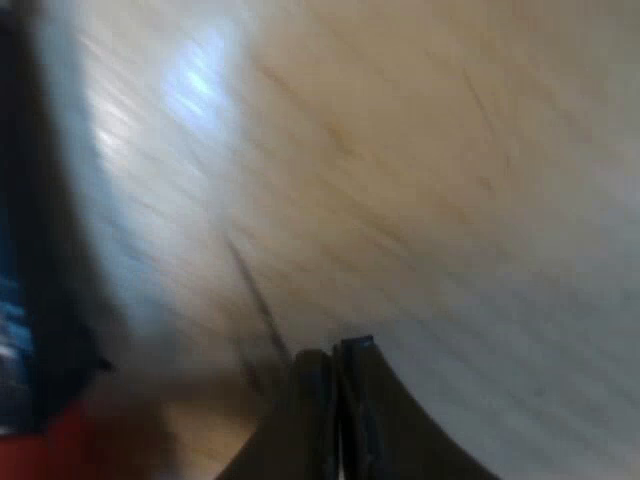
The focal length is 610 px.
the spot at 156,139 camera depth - 0.110m
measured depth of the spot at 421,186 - 0.114m
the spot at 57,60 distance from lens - 0.105m
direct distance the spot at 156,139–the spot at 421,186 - 0.049m
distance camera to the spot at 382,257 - 0.119m
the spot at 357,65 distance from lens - 0.107m
